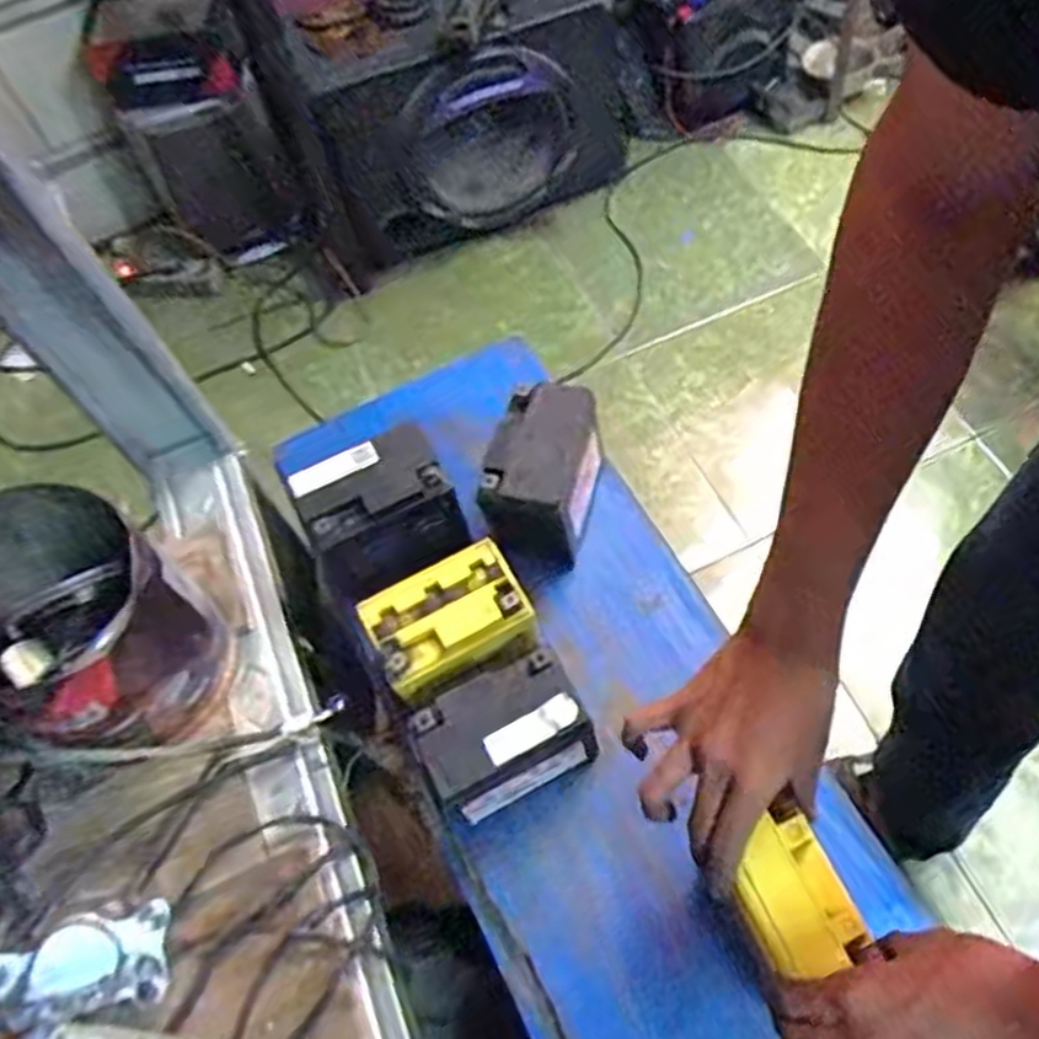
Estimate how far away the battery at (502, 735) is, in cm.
64.5
